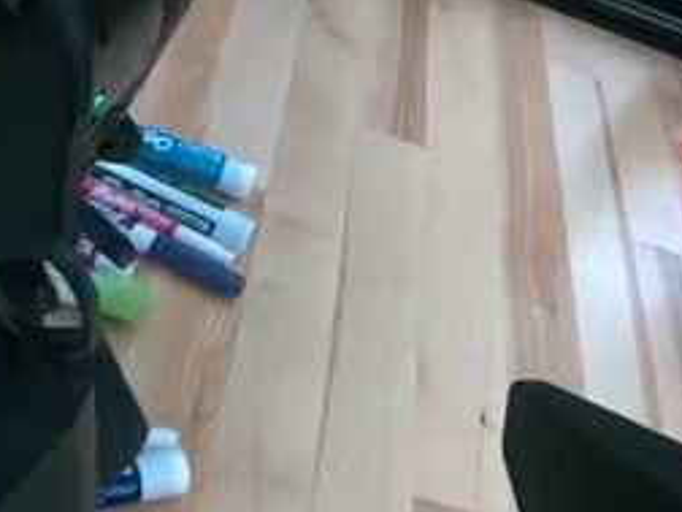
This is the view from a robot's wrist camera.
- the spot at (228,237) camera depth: 16 inches.
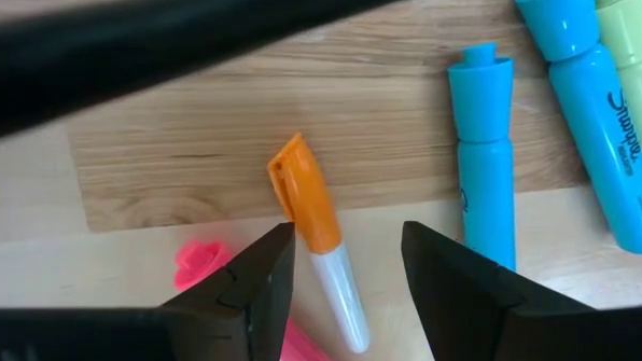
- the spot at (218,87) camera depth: 4 inches.
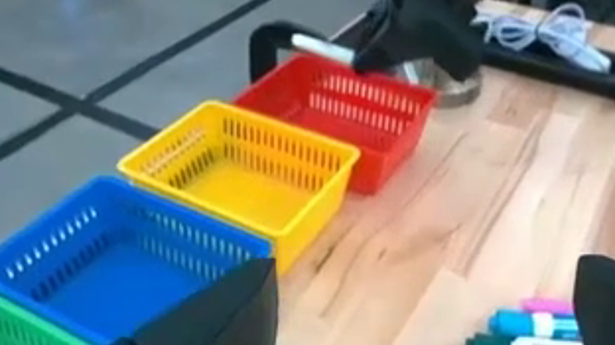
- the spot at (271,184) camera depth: 22 inches.
